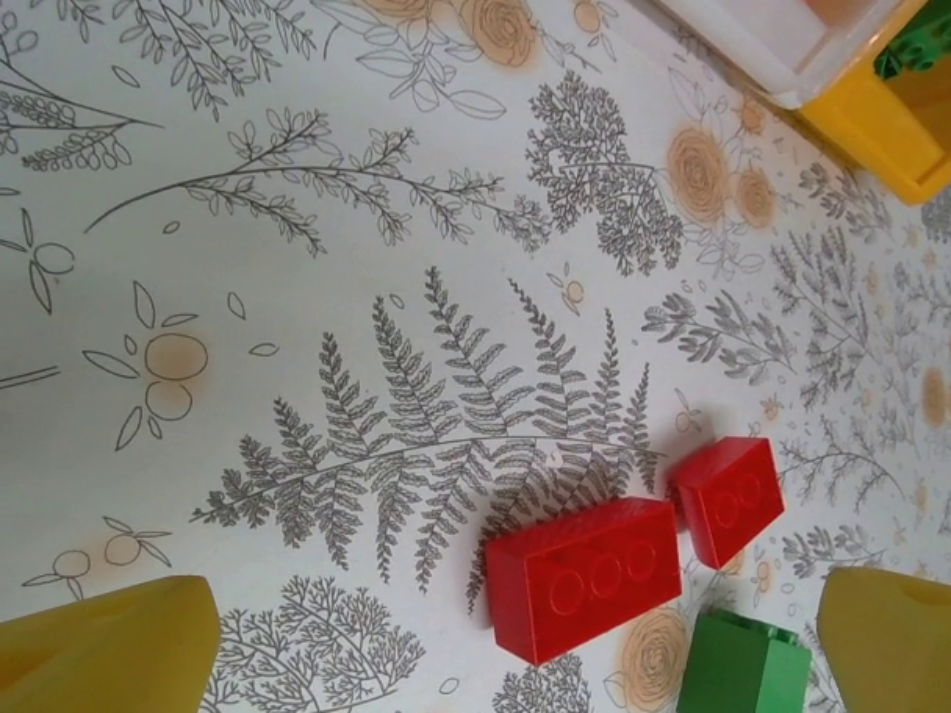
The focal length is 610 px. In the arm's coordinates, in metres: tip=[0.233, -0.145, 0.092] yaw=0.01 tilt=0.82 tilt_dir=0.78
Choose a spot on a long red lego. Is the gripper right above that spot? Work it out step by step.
Long red lego: at (571, 577)
Going straight down, the gripper lands at: (327, 531)
Offset right in the picture: about 0.064 m
Offset up in the picture: about -0.018 m
Picture right, in the arm's axes = (cos(yaw), sin(yaw)) = (cos(0.01), sin(0.01)) = (1.000, 0.010)
Picture up, in the arm's axes = (-sin(yaw), cos(yaw)) = (-0.010, 1.000)
Move = offset right * picture right + offset up * picture up = 0.064 * (1.000, 0.010) + (-0.018) * (-0.010, 1.000) = (0.064, -0.017) m
Target = tip + move = (0.233, -0.145) + (0.064, -0.017) = (0.297, -0.162) m
Distance to move = sqrt(0.064^2 + (-0.017)^2) = 0.066 m
Lined up (within 0.02 m)? 0.066 >= 0.02, so no
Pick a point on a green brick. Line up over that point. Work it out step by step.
Green brick: at (745, 679)
Going straight down, the gripper lands at: (327, 531)
Offset right in the picture: about 0.144 m
Offset up in the picture: about -0.066 m
Picture right, in the arm's axes = (cos(yaw), sin(yaw)) = (cos(0.01), sin(0.01)) = (1.000, 0.010)
Picture up, in the arm's axes = (-sin(yaw), cos(yaw)) = (-0.010, 1.000)
Move = offset right * picture right + offset up * picture up = 0.144 * (1.000, 0.010) + (-0.066) * (-0.010, 1.000) = (0.145, -0.065) m
Target = tip + move = (0.233, -0.145) + (0.145, -0.065) = (0.378, -0.210) m
Distance to move = sqrt(0.145^2 + (-0.065)^2) = 0.159 m
Lined up already (within 0.02 m)? 0.159 >= 0.02, so no
